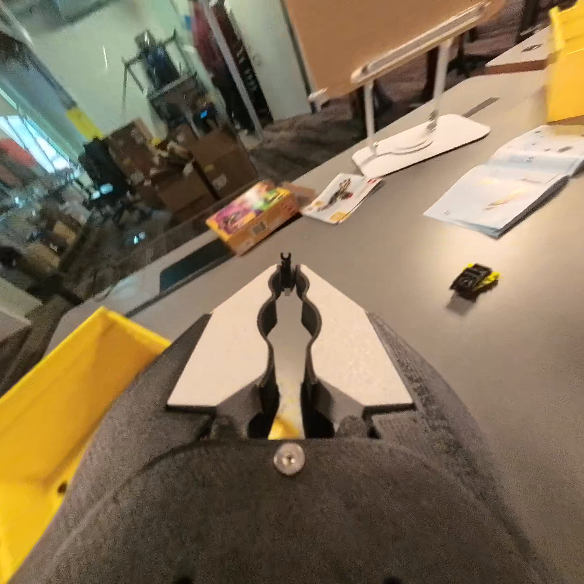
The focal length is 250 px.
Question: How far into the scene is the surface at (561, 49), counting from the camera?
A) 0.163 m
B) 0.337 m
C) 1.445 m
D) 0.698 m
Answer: B)

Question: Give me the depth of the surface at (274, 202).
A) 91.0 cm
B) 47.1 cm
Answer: B)

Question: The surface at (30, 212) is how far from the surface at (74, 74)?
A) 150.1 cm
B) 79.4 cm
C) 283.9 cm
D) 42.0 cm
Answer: C)

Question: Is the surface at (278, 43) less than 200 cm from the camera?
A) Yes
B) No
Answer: B)

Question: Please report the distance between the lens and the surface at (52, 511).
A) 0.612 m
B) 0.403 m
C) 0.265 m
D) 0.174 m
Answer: C)

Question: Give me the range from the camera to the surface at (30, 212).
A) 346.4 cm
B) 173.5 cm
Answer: A)

